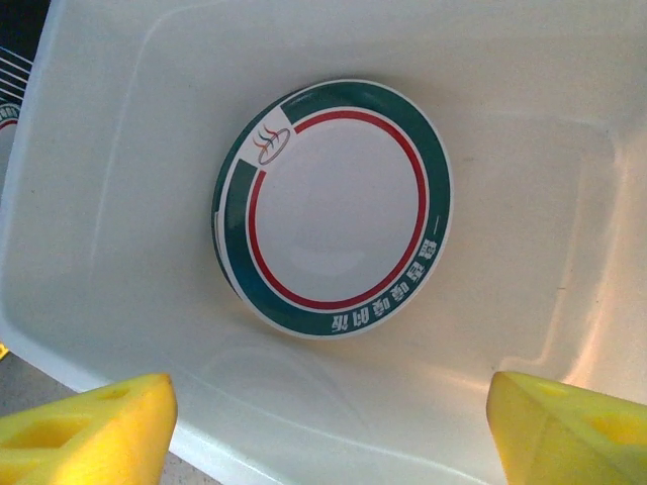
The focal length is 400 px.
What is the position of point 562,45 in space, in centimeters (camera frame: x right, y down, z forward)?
(12.9, -10.9, 21.3)

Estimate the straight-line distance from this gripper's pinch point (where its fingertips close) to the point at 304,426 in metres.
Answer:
0.08

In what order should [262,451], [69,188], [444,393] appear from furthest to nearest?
[444,393] → [69,188] → [262,451]

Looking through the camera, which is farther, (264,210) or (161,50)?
(264,210)

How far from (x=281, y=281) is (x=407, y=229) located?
0.334 ft

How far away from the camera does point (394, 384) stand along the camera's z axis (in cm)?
27.7

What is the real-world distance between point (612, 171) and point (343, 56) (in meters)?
0.19

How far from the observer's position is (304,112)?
0.29m

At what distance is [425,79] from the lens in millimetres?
274

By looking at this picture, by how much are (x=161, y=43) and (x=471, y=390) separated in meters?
0.31

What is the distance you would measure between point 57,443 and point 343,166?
9.56 inches

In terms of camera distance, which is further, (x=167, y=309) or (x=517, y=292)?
(x=167, y=309)

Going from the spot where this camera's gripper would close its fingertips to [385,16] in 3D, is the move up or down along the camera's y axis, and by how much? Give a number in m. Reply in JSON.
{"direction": "up", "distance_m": 0.163}

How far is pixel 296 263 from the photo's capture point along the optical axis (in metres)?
0.30

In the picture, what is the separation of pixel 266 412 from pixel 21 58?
58.4 cm

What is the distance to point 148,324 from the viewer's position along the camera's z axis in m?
0.26

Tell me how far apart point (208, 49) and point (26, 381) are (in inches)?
18.75

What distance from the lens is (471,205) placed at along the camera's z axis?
27.9 centimetres

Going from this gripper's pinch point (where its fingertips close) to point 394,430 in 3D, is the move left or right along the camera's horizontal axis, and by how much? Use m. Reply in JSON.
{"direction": "right", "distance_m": 0.030}

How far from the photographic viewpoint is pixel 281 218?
307 millimetres

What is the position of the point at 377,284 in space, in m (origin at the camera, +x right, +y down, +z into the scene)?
(0.034, 0.025, 0.259)

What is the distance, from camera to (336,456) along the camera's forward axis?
144mm

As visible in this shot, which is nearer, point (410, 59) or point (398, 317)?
point (410, 59)

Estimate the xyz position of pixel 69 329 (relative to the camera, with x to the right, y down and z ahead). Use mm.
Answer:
(-139, 45, 213)

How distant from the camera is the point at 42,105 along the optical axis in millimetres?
218

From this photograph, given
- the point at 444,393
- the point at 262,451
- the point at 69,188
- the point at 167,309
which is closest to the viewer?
the point at 262,451

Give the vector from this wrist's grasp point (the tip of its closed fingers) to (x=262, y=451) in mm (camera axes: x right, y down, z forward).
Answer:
(-23, 38, 46)
